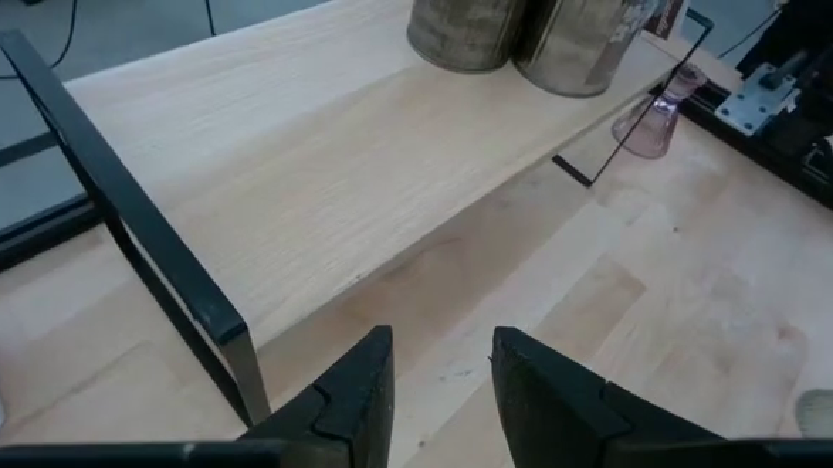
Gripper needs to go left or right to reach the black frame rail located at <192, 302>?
Left
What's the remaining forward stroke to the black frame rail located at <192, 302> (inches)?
Approximately 2.0 in
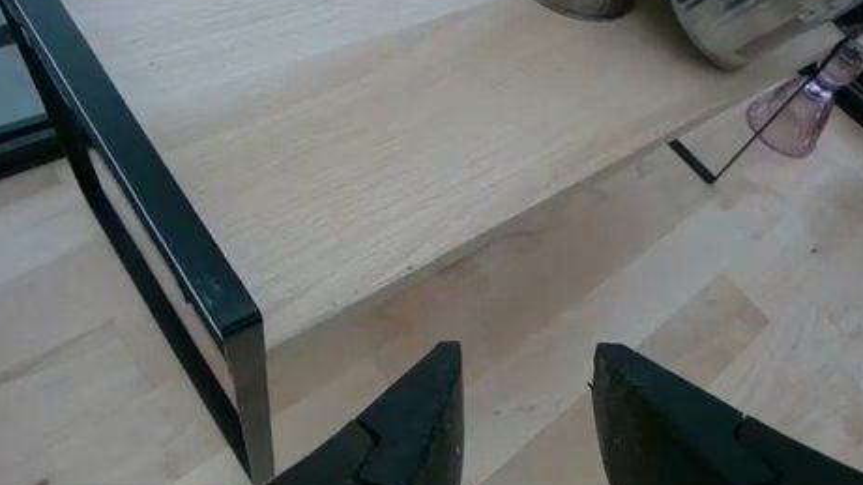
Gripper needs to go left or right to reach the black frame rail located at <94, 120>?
Left
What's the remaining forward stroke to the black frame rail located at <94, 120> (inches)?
Approximately 3.2 in
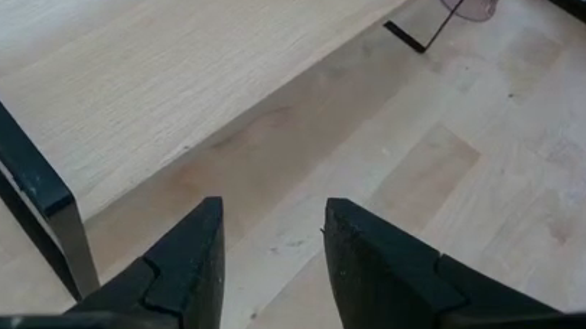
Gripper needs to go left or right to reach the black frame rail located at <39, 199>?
Left
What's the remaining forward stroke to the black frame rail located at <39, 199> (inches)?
Approximately 1.7 in
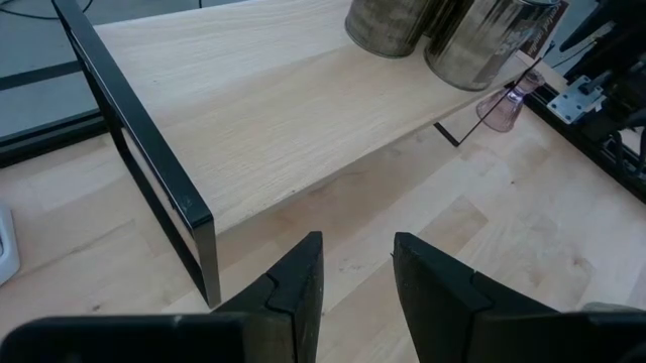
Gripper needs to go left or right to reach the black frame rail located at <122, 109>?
Left
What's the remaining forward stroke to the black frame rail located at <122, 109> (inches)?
Approximately 3.2 in
